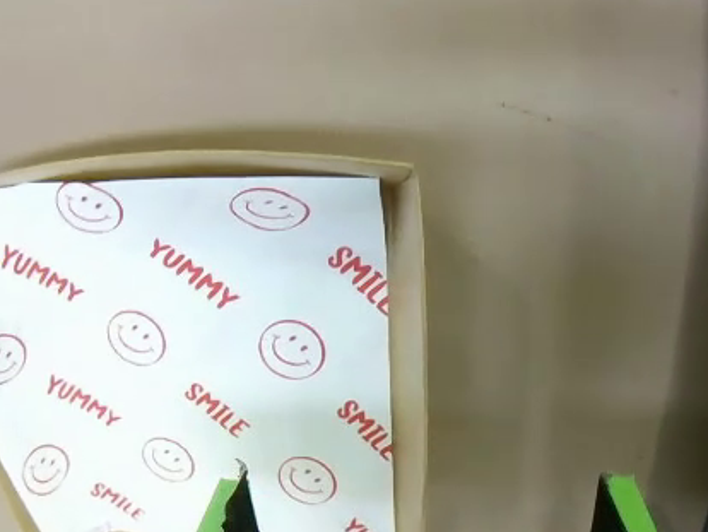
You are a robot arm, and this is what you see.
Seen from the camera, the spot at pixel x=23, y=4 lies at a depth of 14.5cm.
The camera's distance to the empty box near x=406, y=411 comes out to 15.5cm.
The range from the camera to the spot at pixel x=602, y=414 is 15.2cm.
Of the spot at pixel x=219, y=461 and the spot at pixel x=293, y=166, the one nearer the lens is the spot at pixel x=293, y=166.
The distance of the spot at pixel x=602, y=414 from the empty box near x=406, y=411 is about 5.3cm.
